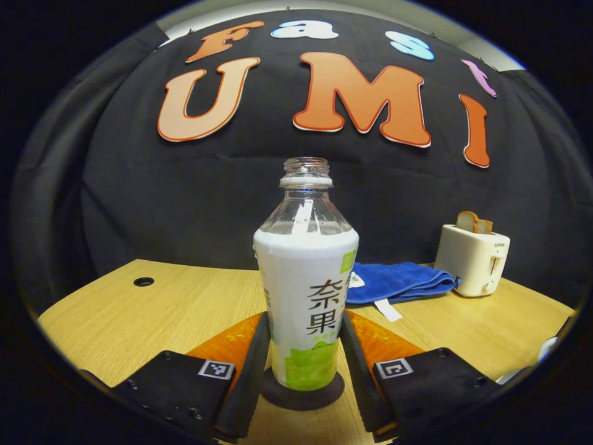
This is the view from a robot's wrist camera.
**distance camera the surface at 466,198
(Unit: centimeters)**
42.7 centimeters from the camera.

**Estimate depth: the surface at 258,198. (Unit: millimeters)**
Approximately 434 millimeters.

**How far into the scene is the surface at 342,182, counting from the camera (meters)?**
Its depth is about 0.429 meters.

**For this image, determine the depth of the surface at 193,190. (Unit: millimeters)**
I'd say 420 millimeters.

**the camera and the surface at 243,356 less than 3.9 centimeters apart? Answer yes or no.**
No.

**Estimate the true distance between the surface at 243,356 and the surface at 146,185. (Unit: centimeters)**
Straight line: 53.3 centimeters.

